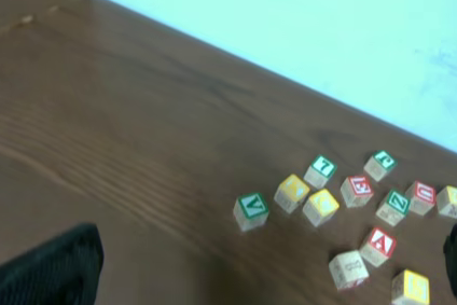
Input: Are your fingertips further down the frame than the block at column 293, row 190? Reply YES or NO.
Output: YES.
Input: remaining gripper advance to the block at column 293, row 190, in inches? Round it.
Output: 11 in.
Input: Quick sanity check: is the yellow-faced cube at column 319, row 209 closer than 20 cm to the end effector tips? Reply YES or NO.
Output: NO.
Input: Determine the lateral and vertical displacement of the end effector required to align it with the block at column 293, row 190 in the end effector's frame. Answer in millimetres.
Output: 28 mm right; 198 mm down.
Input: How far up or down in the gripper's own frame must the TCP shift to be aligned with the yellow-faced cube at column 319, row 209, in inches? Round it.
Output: 8 in down.
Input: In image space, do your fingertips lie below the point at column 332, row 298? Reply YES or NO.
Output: NO.
